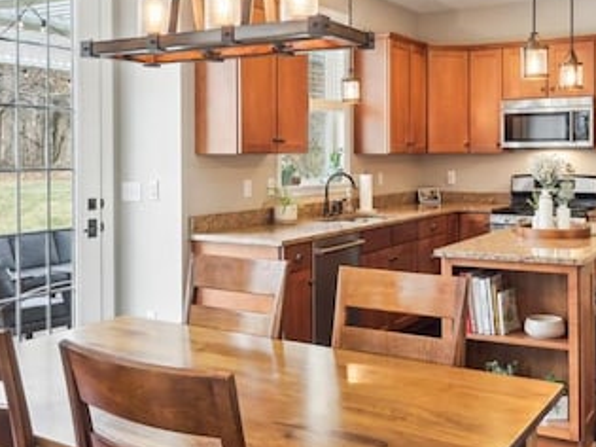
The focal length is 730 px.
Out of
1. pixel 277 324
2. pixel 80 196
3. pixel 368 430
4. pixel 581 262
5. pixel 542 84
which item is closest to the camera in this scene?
pixel 368 430

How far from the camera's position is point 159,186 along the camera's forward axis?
13.9ft

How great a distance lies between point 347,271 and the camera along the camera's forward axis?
2.32 meters

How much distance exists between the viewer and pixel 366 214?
5.48 m

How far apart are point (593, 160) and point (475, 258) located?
3325mm

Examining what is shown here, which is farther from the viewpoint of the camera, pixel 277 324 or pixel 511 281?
pixel 511 281

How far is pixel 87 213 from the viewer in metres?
4.21

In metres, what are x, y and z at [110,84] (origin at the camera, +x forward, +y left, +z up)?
(4.28, 1.10, 0.82)

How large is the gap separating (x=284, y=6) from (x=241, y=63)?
2219mm

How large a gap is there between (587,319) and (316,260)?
1.61 meters

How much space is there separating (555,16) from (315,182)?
263 centimetres

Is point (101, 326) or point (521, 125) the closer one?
point (101, 326)

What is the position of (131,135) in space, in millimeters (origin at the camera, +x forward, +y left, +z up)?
(4324, 983, 526)

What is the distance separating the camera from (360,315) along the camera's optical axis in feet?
15.4

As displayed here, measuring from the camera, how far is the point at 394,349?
2238 millimetres

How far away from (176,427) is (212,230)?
123 inches

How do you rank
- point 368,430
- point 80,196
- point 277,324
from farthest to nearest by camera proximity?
point 80,196 → point 277,324 → point 368,430

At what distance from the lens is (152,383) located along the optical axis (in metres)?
1.28

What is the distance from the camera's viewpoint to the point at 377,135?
587cm

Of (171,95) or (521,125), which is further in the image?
(521,125)

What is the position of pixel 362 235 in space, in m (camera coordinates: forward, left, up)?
(4.83, -0.43, -0.08)

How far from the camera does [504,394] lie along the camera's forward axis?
5.90 ft

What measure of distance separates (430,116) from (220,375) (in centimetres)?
552
